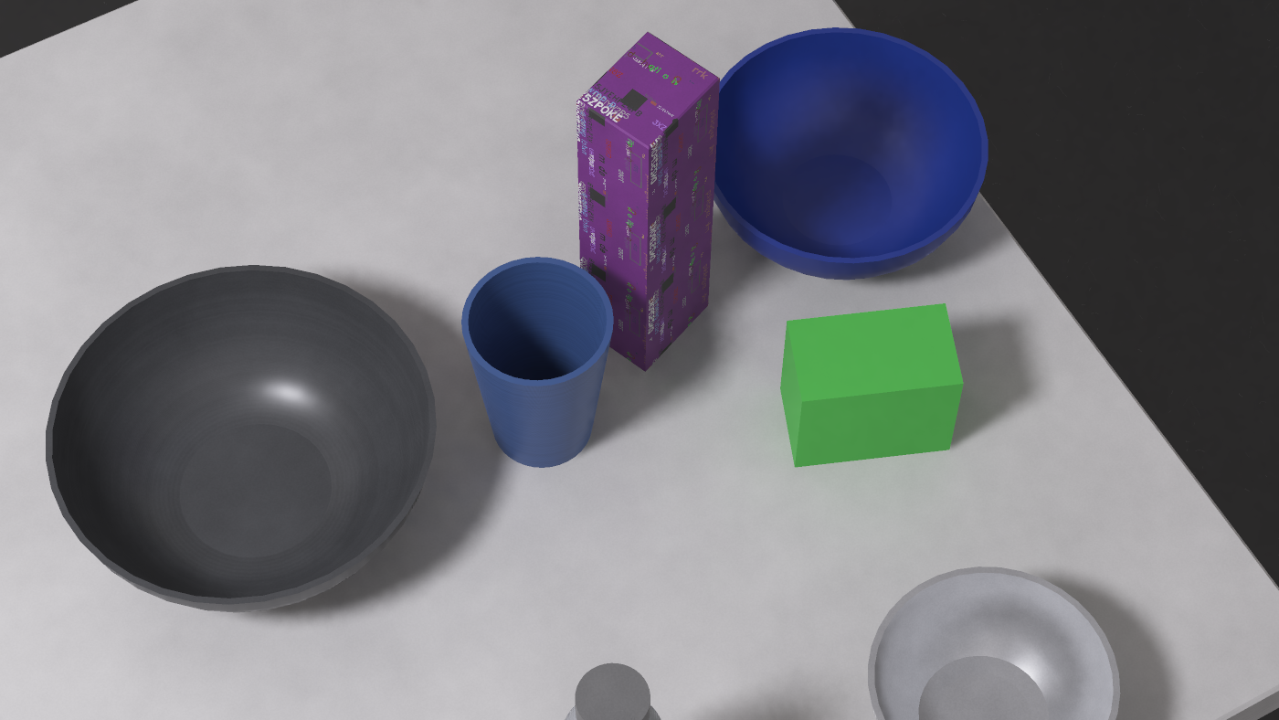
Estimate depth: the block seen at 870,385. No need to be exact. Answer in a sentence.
It's roughly 1.3 m from the lens.
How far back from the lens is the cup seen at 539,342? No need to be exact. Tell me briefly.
About 1.3 m from the camera.
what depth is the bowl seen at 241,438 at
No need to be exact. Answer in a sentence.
It's about 1.3 m away.
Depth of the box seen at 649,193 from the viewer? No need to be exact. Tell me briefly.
Close to 1.2 m.
